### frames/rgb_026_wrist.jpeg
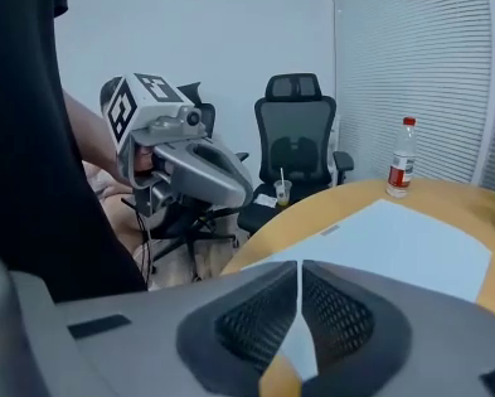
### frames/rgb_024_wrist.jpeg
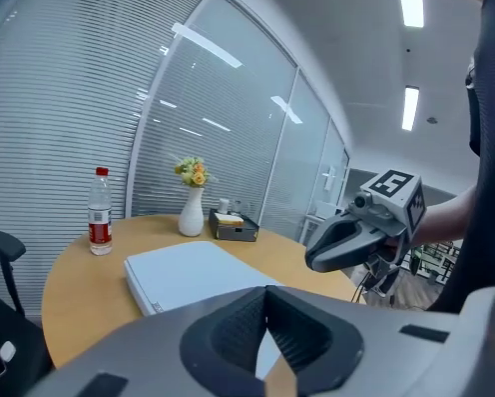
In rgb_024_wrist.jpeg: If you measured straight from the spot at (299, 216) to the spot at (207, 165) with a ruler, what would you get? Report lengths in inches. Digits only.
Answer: 59.8
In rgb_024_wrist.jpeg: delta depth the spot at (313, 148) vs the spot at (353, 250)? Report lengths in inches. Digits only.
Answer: 68.8
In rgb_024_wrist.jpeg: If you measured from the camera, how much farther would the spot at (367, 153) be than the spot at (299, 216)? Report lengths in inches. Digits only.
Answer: 43.7
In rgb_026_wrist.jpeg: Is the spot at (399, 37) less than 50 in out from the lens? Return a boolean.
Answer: true
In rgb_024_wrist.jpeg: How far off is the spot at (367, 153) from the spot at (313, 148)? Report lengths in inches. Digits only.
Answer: 101.2
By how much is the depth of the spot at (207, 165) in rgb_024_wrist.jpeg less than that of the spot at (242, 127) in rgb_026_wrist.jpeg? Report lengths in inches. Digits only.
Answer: 18.6
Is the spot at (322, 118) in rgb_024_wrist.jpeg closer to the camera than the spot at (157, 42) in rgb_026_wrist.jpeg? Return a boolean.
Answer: false
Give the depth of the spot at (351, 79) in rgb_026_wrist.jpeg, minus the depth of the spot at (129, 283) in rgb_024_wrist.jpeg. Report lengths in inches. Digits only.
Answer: 30.4
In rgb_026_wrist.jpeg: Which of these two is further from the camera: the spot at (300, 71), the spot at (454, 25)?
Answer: spot at (300, 71)
